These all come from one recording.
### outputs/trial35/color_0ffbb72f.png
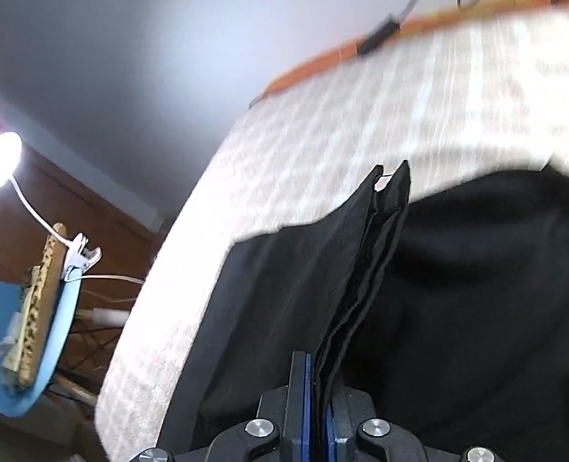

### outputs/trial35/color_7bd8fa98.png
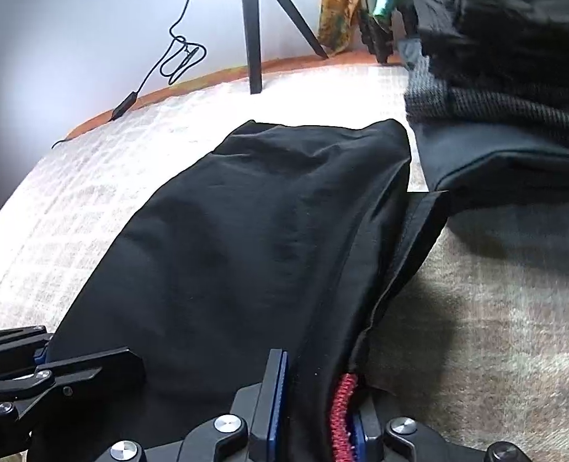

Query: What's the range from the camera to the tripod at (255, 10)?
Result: 34.9 centimetres
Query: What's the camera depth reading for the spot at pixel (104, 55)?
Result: 50.8 centimetres
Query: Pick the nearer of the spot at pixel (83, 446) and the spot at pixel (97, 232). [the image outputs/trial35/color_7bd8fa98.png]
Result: the spot at pixel (83, 446)
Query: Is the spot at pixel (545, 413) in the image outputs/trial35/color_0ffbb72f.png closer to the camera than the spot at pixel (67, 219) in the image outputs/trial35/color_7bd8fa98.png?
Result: yep
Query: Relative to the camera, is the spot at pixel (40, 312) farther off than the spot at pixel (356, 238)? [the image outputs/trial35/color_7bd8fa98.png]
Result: yep
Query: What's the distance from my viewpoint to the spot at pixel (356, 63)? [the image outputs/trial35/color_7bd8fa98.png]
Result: 38.8 centimetres
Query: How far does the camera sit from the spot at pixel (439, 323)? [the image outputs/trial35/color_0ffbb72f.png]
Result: 14.6 centimetres
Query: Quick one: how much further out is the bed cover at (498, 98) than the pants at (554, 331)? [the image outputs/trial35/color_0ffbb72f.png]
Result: 9.7 centimetres
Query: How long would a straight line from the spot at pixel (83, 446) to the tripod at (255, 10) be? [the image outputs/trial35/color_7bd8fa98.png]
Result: 43.7 centimetres
